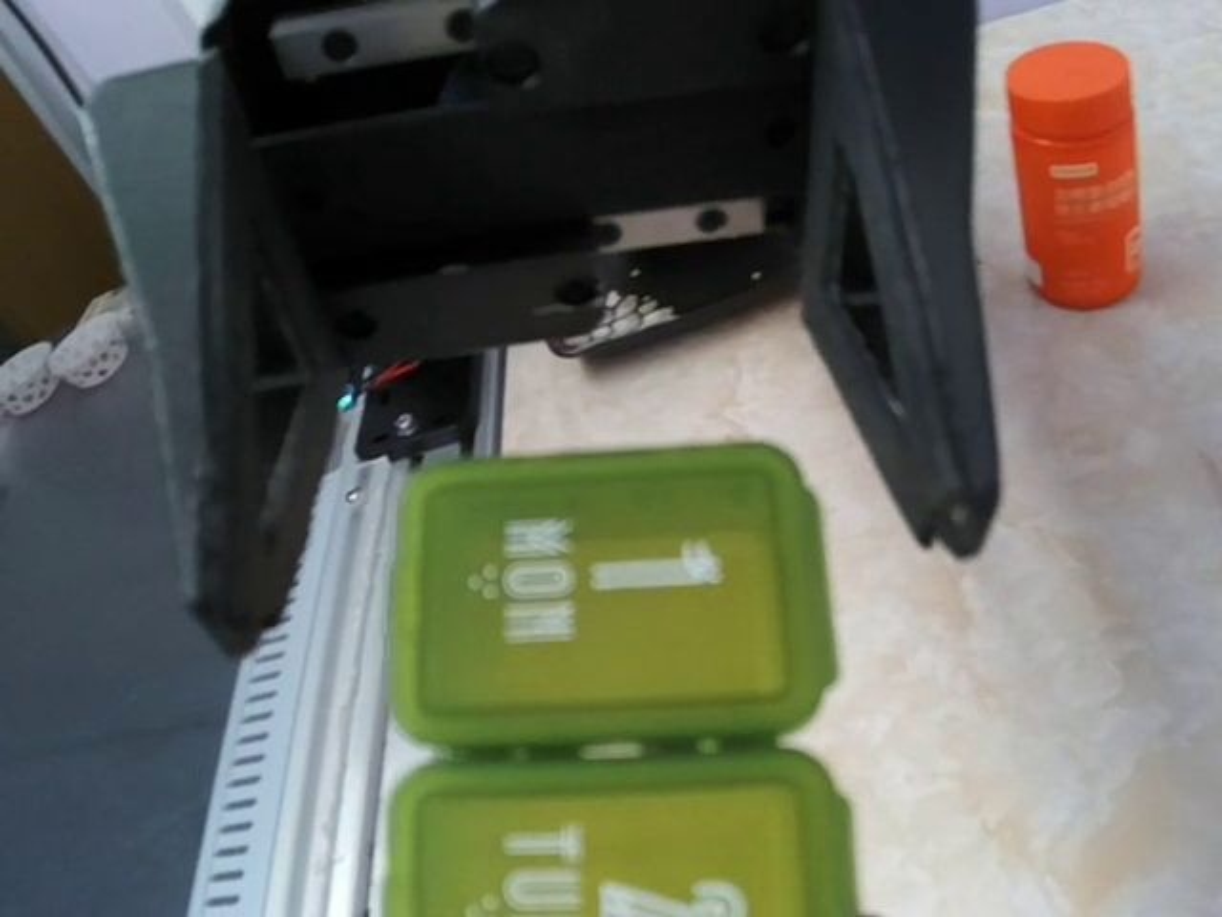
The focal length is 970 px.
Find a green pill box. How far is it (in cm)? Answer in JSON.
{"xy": [718, 835], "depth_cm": 7.8}
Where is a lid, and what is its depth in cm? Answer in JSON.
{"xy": [1072, 90], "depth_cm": 34.2}
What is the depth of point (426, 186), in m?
0.151
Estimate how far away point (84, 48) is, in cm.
62.9
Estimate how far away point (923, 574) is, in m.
0.350
